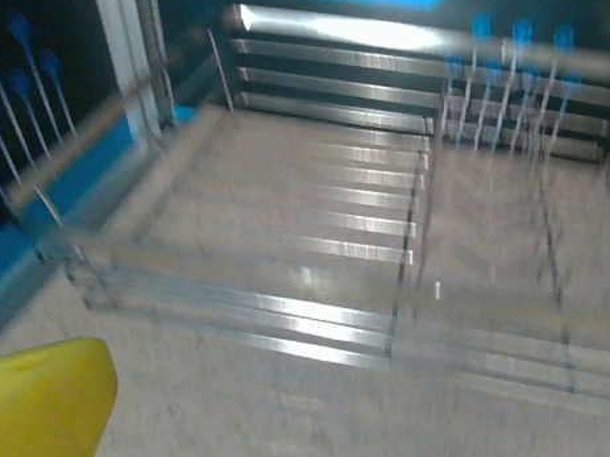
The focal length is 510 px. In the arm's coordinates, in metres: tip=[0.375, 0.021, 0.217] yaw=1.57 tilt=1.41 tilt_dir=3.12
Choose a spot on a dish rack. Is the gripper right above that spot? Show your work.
Dish rack: at (381, 194)
Where the gripper would land: below the image
Error right in the image: about 0.031 m
Error up in the image: about 0.314 m
Image right, in the arm's axes = (cos(yaw), sin(yaw)) = (cos(1.57), sin(1.57)) = (0.001, 1.000)
Image up, in the arm's axes = (-sin(yaw), cos(yaw)) = (-1.000, 0.001)
Move = error right * image right + error up * image up = 0.031 * (0.001, 1.000) + 0.314 * (-1.000, 0.001) = (-0.314, 0.031) m
Goal = tip + move = (0.375, 0.021) + (-0.314, 0.031) = (0.061, 0.052) m
Length of the move = sqrt((-0.314)^2 + 0.031^2) = 0.316 m
Lined up (within 0.02 m)? 0.316 >= 0.02, so no
